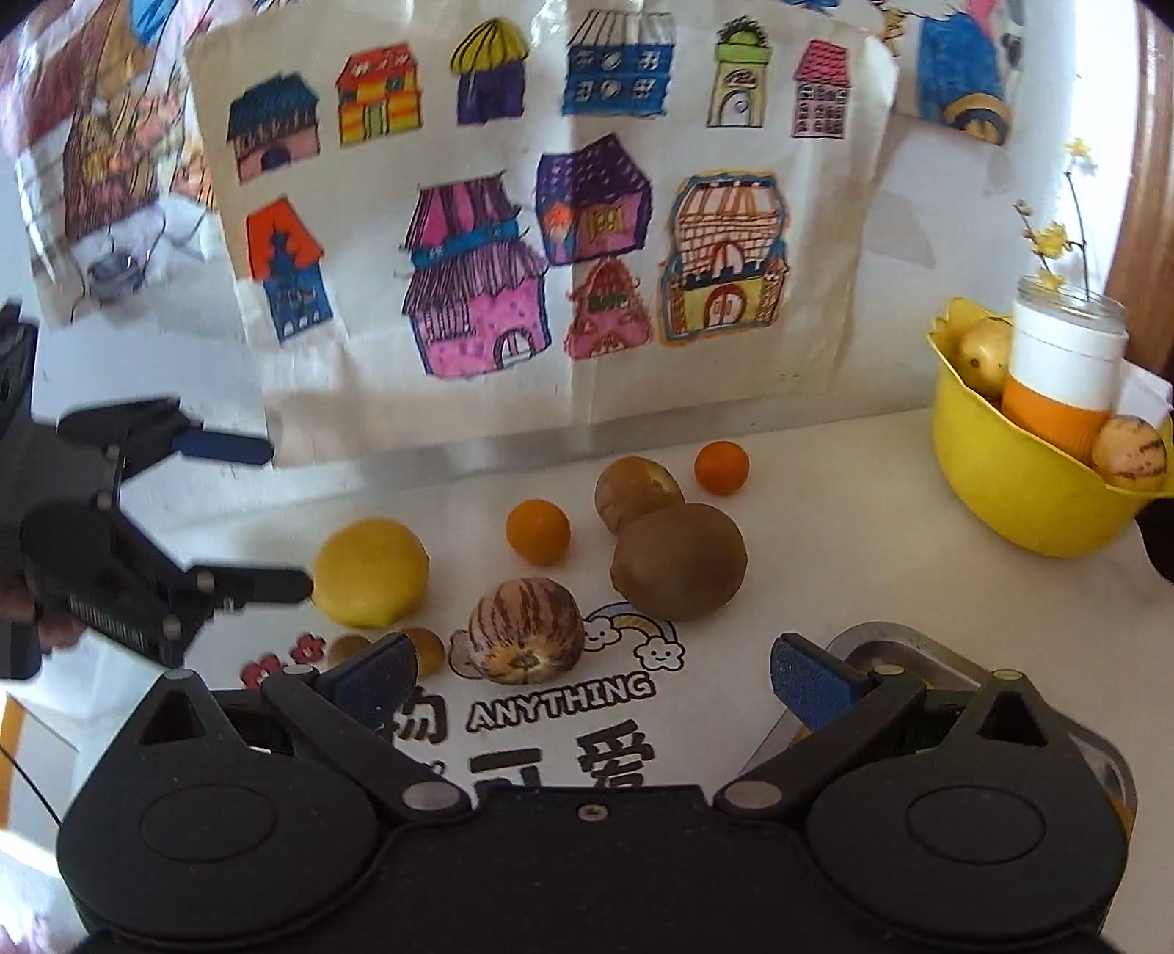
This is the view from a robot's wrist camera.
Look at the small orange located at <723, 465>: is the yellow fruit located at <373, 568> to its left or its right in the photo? Left
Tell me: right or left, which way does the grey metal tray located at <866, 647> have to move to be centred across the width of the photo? Left
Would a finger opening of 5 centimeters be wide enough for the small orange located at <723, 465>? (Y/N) Y
